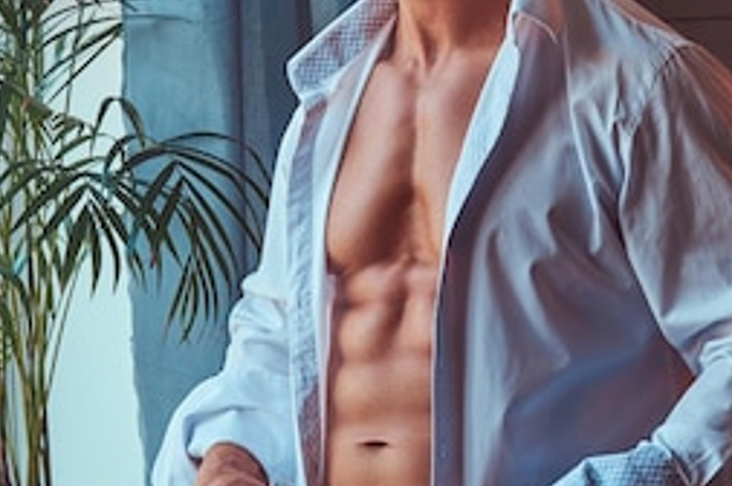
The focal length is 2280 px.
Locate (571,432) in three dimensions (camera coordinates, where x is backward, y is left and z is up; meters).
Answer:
(-1.57, -0.14, -0.13)

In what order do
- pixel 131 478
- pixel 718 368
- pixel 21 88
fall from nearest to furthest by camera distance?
pixel 718 368 < pixel 21 88 < pixel 131 478

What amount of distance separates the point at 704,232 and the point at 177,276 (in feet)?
3.36

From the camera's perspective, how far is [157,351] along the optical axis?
246cm

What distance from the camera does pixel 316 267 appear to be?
1.71 metres

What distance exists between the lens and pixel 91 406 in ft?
9.41

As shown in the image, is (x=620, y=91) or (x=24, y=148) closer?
(x=620, y=91)

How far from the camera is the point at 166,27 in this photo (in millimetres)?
2468

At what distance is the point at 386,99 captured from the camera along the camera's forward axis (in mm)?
1741

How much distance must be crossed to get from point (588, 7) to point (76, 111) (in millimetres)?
1337

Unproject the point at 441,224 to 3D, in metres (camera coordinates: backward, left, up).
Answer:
(-1.65, -0.05, 0.01)

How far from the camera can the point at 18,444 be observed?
2763 millimetres

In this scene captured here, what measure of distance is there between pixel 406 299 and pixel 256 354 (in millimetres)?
180

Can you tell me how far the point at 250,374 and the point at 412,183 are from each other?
0.69ft

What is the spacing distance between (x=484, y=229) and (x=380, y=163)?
0.15m

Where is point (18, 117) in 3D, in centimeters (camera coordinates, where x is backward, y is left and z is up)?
(-227, 34, 12)

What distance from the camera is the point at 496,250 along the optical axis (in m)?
1.58

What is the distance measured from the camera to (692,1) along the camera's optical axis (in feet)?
13.4

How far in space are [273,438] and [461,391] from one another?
0.72 feet

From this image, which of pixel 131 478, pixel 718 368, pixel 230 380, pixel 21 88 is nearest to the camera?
pixel 718 368

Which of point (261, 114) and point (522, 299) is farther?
point (261, 114)

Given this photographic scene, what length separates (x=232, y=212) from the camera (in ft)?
7.76

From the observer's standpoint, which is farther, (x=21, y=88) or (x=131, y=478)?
(x=131, y=478)
